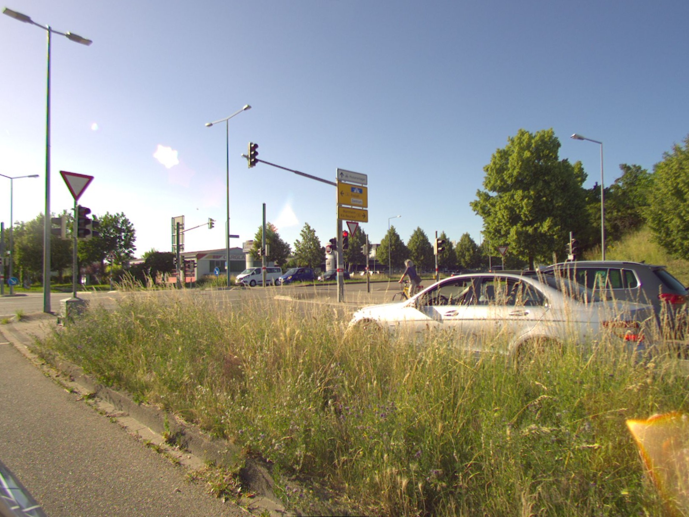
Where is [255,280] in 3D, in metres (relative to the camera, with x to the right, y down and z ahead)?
(-8.94, 2.14, 42.84)

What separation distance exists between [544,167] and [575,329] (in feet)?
108

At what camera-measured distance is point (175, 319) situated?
647 centimetres

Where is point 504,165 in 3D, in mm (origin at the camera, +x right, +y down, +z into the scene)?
(13363, -7605, 36246)

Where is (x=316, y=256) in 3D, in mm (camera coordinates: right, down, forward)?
(-4238, -384, 65611)

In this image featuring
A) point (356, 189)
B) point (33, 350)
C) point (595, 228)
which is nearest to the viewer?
point (33, 350)

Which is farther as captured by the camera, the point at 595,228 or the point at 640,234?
the point at 595,228

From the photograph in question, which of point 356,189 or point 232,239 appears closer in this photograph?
point 356,189

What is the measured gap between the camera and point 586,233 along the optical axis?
34431mm

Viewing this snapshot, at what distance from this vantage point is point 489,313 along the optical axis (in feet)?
18.5

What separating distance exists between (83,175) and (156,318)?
6716mm

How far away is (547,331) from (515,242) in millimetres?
29931

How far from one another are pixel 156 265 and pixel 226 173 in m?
33.3

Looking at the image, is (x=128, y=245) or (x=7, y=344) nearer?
(x=7, y=344)

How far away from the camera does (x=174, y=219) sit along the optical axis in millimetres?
41617

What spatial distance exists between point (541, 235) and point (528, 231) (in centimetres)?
96

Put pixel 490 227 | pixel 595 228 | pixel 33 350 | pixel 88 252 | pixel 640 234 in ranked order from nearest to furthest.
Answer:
pixel 33 350 < pixel 640 234 < pixel 595 228 < pixel 490 227 < pixel 88 252

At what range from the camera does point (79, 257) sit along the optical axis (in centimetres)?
5993

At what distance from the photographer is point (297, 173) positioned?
17864mm

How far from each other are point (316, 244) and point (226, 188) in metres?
37.0

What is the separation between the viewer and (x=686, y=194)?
20.6m

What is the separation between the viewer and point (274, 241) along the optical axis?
59.8 m

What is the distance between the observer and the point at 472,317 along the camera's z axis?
574 centimetres
